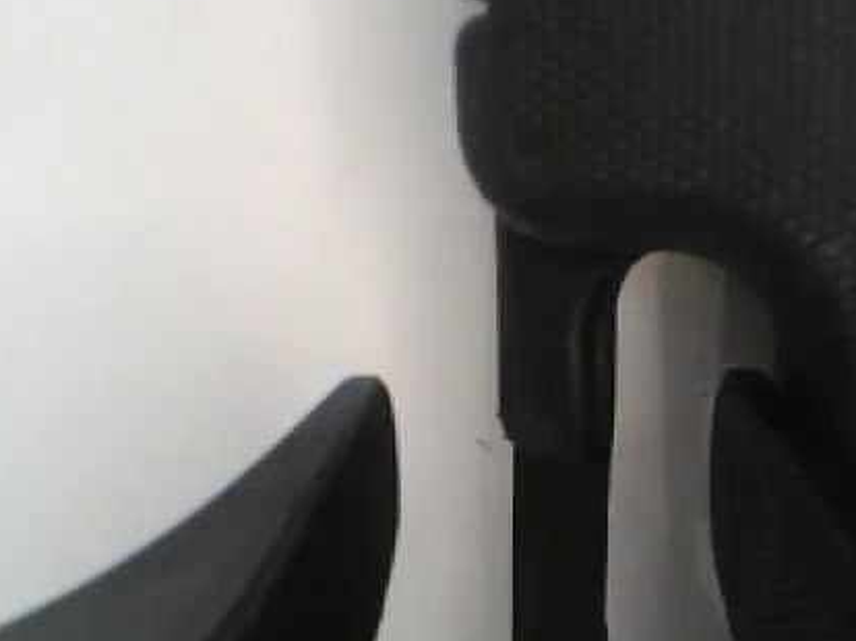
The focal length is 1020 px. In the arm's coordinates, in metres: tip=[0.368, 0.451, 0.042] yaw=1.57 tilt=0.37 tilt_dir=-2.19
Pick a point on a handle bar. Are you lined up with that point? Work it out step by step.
Handle bar: at (553, 577)
Where the gripper would land: (588, 457)
Error right in the image ≈ -0.007 m
Error up in the image ≈ -0.021 m
Image right, in the arm's axes = (cos(yaw), sin(yaw)) = (cos(1.57), sin(1.57)) = (0.001, 1.000)
Image up, in the arm's axes = (-sin(yaw), cos(yaw)) = (-1.000, 0.001)
Move = error right × image right + error up × image up = -0.007 × (0.001, 1.000) + (-0.021) × (-1.000, 0.001) = (0.021, -0.007) m
New position = tip + move = (0.368, 0.451) + (0.021, -0.007) = (0.389, 0.444) m
Length of the move = √(0.021² + (-0.007)²) = 0.022 m
Lined up (within 0.02 m)? 0.022 ≥ 0.02, so no
